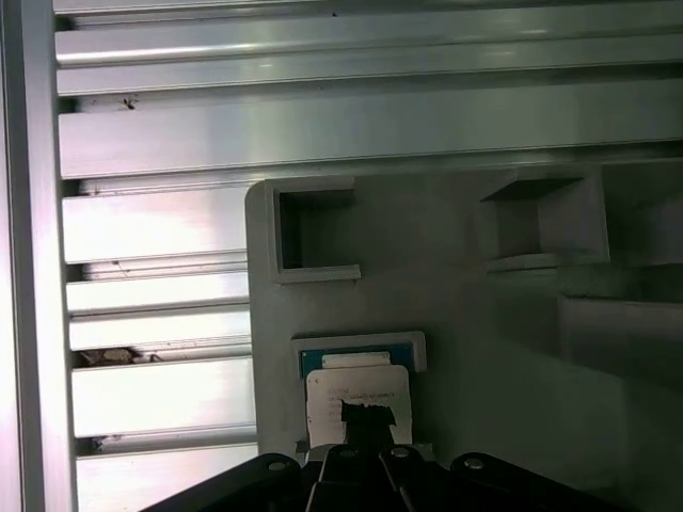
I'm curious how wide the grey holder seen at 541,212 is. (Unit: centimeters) Close to 5.0 cm.
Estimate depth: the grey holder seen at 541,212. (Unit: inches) It's about 7.5 in away.
